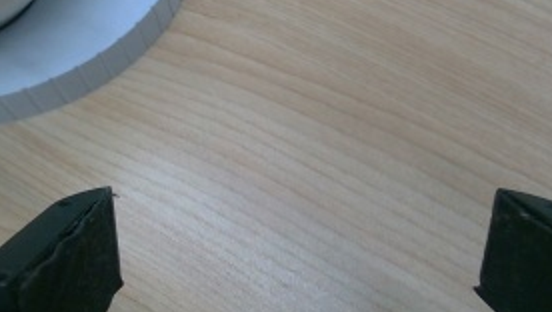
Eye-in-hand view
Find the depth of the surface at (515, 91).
7.0 inches

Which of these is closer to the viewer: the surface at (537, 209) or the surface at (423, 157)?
The surface at (537, 209)

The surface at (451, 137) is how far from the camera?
6.6 inches

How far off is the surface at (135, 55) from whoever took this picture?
7.1 inches

